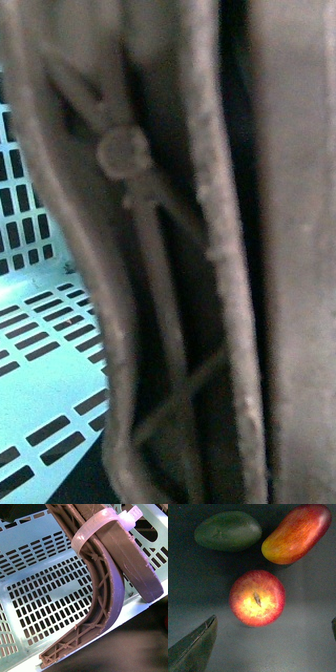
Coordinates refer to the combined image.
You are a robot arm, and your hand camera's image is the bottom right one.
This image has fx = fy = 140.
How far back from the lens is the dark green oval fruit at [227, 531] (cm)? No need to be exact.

19 cm

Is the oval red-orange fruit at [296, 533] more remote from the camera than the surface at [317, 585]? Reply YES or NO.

NO

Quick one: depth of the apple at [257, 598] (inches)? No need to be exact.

6 in

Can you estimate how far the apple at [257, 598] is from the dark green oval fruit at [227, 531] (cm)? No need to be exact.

10 cm

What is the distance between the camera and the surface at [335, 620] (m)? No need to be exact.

0.09 m

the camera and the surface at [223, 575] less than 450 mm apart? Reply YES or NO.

YES

